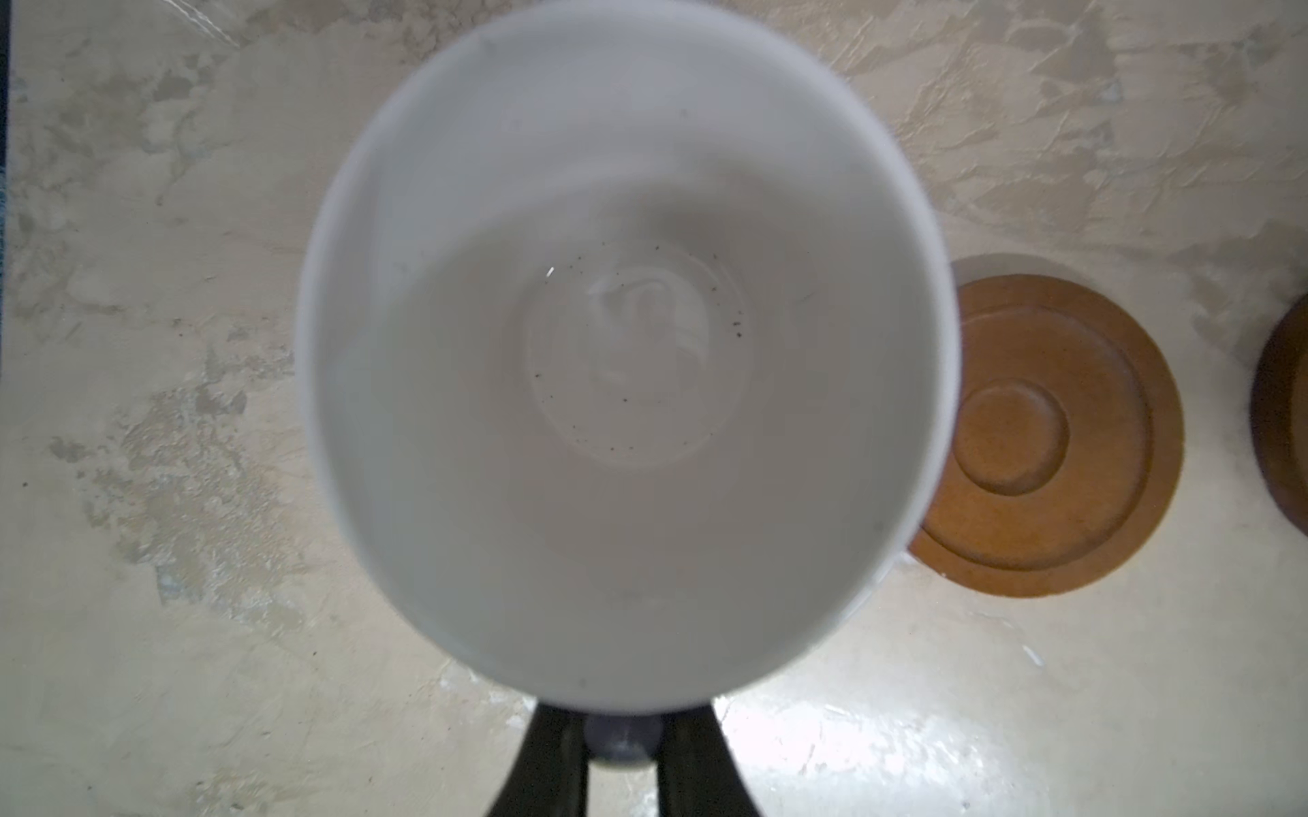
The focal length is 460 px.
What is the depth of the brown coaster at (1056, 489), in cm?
15.5
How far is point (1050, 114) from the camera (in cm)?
17.4
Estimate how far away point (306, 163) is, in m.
0.201
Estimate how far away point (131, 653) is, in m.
0.208
